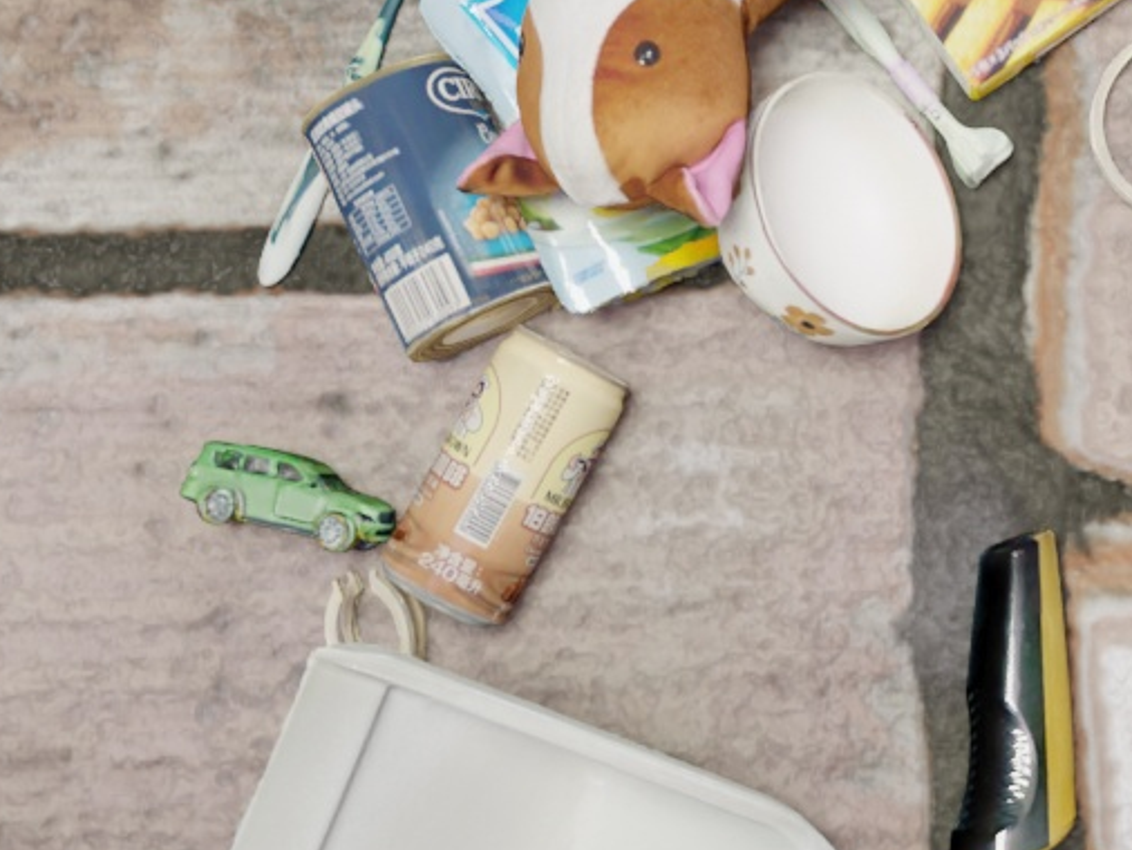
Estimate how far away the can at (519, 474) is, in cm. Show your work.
Edge pixels: (574, 354), (431, 606)
Real size ~ 12.0 cm
Size in pixels = sqrt((574 - 431)**2 + (606 - 354)**2) = 290 px
Focal length ~ 2050 px
Distance = focal length * real size / size in pixels = 2050 * 12.0 / 290 = 84.8 cm
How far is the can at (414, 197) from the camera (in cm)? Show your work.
Edge pixels: (371, 74), (497, 334)
Real size ~ 12.1 cm
Size in pixels = sqrt((497 - 371)**2 + (334 - 74)**2) = 289 px
Distance = focal length * real size / size in pixels = 2050 * 12.1 / 289 = 85.8 cm
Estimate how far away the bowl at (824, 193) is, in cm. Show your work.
Edge pixels: (840, 72), (840, 347)
Real size ~ 11.3 cm
Size in pixels = 347 - 72 = 275 px
Distance = focal length * real size / size in pixels = 2050 * 11.3 / 275 = 84.2 cm
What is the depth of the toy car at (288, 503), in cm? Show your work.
Edge pixels: (185, 473), (396, 521)
Real size ~ 9.1 cm
Size in pixels = sqrt((396 - 185)**2 + (521 - 473)**2) = 216 px
Distance = focal length * real size / size in pixels = 2050 * 9.1 / 216 = 86.4 cm
